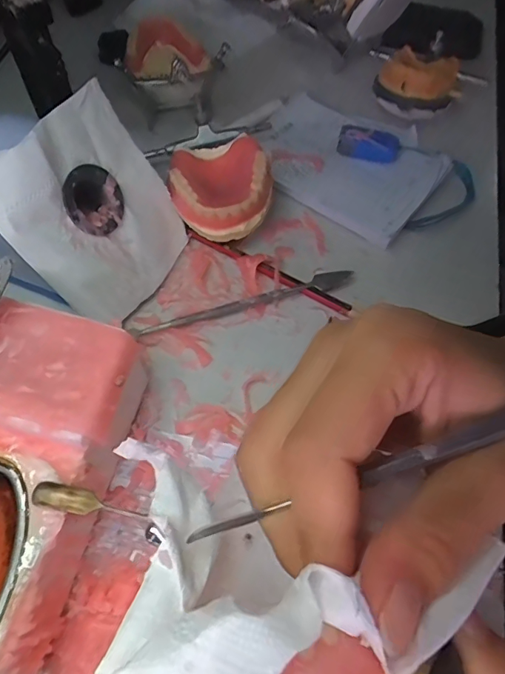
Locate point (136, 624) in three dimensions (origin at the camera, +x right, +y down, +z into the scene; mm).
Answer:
(-26, 65, 103)

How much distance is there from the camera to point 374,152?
0.36 meters

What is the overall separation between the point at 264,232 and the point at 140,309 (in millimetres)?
108

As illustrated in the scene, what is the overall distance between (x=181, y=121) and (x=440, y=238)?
0.798 ft

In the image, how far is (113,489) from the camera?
0.25 meters

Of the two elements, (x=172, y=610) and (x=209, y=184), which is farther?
(x=209, y=184)

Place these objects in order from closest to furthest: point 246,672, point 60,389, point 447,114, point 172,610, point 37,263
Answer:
1. point 246,672
2. point 172,610
3. point 60,389
4. point 37,263
5. point 447,114

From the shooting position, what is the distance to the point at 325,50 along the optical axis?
1.402ft

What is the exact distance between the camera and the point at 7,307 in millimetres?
222

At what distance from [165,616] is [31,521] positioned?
0.11 m

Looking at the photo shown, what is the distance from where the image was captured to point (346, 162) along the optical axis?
369mm

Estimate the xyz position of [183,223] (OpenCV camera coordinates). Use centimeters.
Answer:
(-4.9, -8.1, 32.4)

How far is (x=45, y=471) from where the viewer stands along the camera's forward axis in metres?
0.20

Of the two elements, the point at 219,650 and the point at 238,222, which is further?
the point at 238,222

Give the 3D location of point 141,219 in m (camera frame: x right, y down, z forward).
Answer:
(-0.071, -0.076, 0.295)

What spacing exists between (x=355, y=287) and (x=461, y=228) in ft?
0.36

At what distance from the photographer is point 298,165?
36.6 cm

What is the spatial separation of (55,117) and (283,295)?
16.5 cm

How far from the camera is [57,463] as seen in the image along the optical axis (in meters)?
0.20

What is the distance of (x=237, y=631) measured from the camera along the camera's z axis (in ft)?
0.30

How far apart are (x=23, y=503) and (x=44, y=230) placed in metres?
0.14

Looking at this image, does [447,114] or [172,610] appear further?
[447,114]

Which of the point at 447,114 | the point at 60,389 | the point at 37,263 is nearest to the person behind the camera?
the point at 60,389
